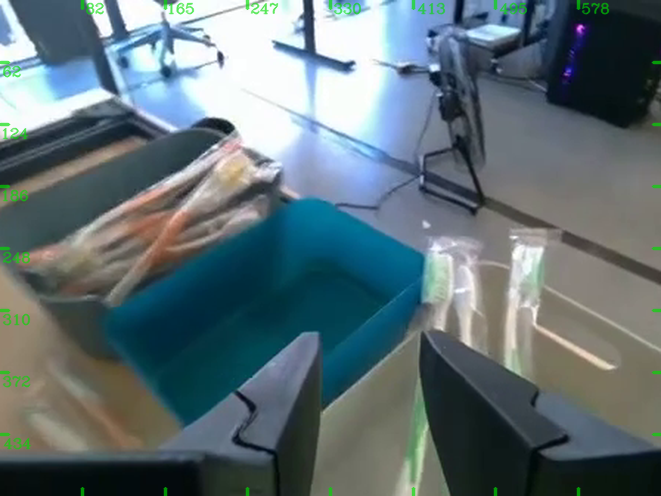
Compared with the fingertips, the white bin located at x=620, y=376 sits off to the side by 14.7 centimeters to the right.
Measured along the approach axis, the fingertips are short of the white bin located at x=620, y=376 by 12.6 centimeters.
